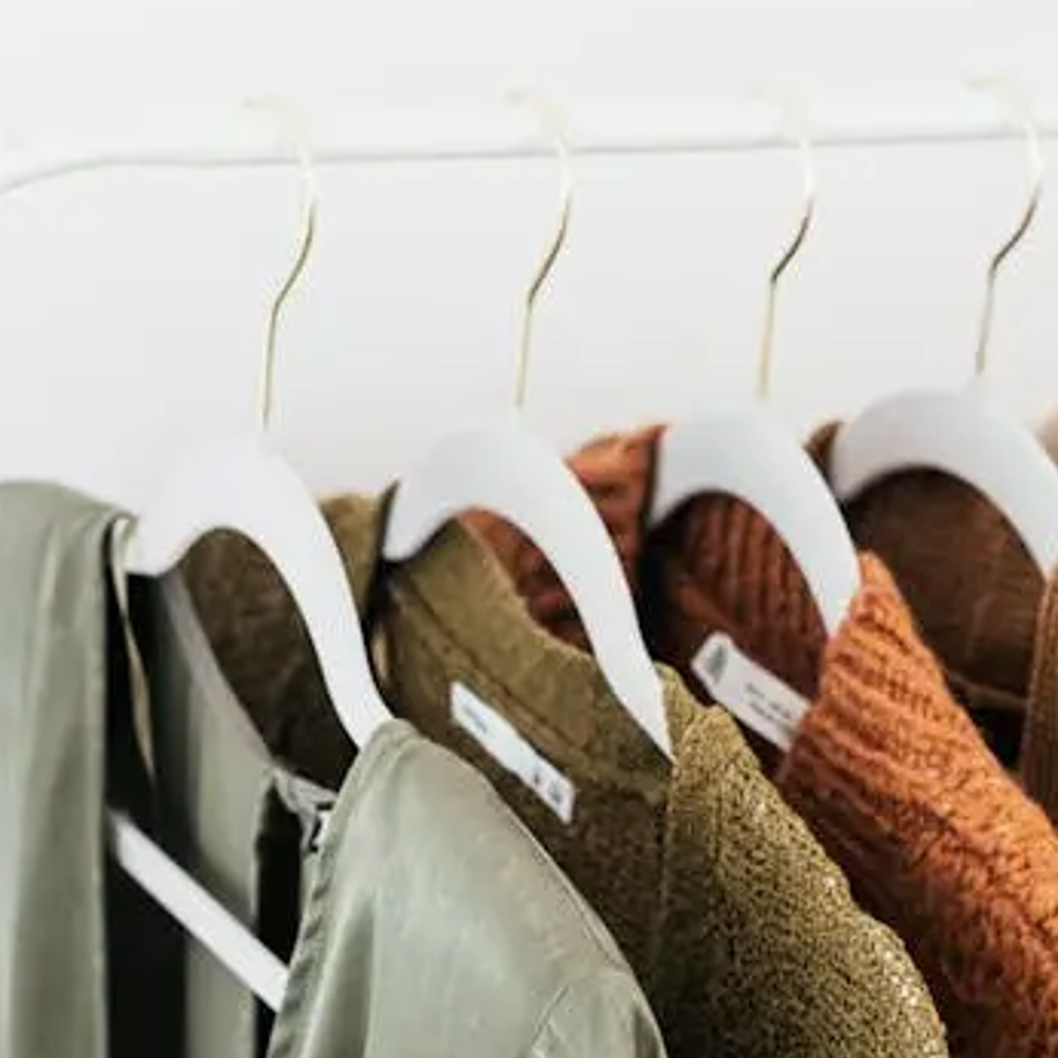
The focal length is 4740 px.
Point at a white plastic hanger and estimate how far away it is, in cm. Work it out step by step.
Pixel: (304, 576)
Edge pixels: (224, 961), (298, 136)
Size in pixels = √((298 - 224)² + (961 - 136)²) = 828 px
True size ≈ 22.7 cm
Depth = focal length × true size / size in pixels = 4740 × 22.7 / 828 = 129.9 cm
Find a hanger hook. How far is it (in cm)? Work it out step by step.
Pixel: (298, 249)
Edge pixels: (267, 435), (298, 108)
Size in pixels = √((298 - 267)² + (435 - 108)²) = 328 px
True size ≈ 8.9 cm
Depth = focal length × true size / size in pixels = 4740 × 8.9 / 328 = 128.6 cm
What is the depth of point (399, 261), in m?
1.58
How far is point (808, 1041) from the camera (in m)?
1.19
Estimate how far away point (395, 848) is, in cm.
119.4
